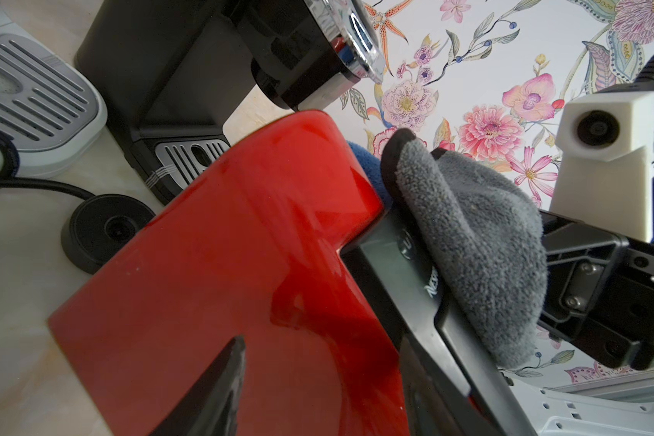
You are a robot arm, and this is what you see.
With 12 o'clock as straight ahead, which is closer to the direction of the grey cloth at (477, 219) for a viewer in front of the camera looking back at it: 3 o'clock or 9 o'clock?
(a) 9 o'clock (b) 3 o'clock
(a) 9 o'clock
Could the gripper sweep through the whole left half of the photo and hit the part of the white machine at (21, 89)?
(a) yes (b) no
(a) yes
